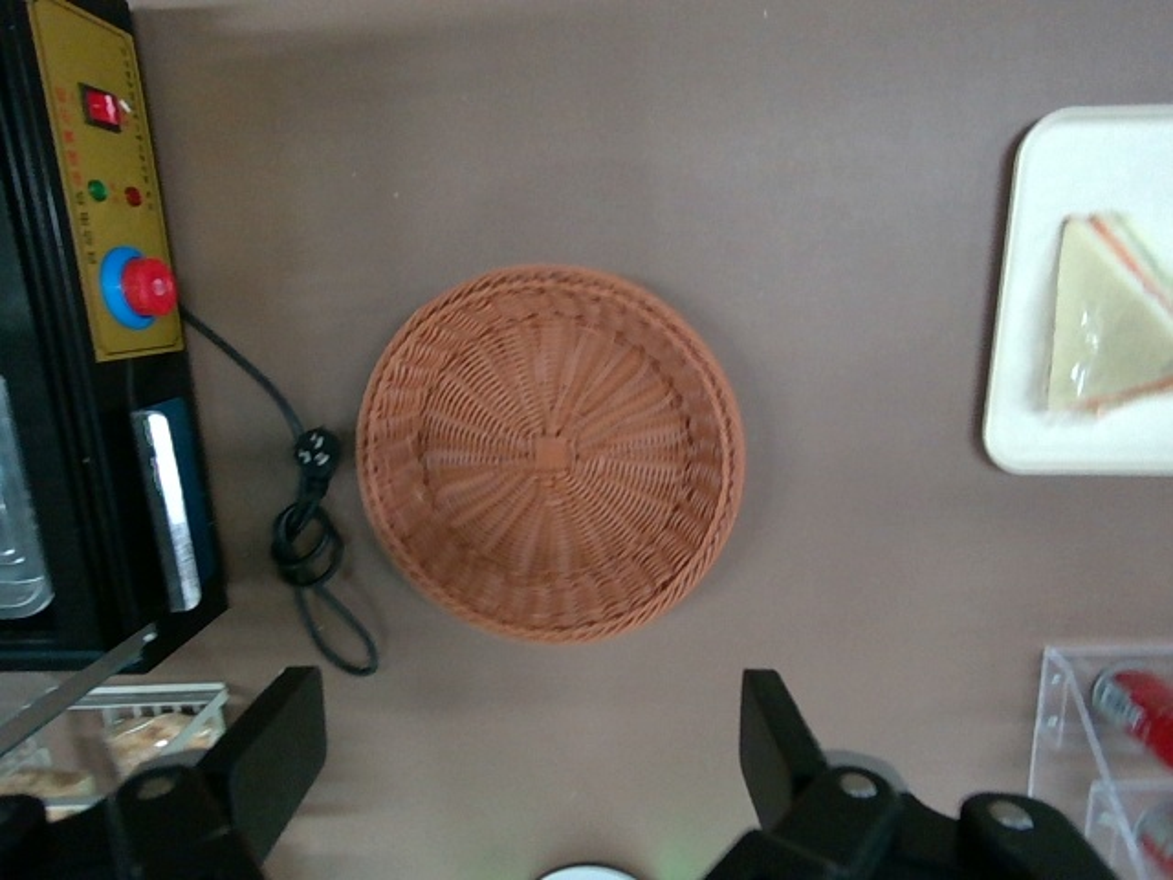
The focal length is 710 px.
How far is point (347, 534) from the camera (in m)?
0.62
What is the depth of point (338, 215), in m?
0.56
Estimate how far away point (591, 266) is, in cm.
55.4
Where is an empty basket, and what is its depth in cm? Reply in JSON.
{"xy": [550, 477], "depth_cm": 58.4}
